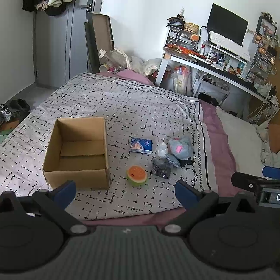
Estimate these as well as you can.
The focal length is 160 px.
Quick check: the orange burger-shaped soft toy near (x=136, y=175) wider than 1 inch? Reply YES or NO.
YES

please estimate depth for the orange burger-shaped soft toy near (x=136, y=175)
[inches] Round it.
Around 16 inches.

